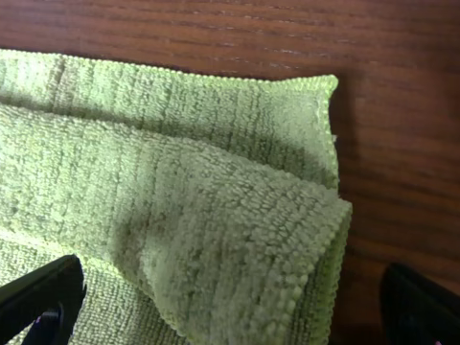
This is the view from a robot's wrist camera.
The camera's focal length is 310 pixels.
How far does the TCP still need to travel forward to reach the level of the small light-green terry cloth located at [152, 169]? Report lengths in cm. Looks like 2.5cm.
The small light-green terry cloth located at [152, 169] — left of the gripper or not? yes
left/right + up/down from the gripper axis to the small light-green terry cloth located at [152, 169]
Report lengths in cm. The gripper should go 2.6cm to the left and 2.7cm up.
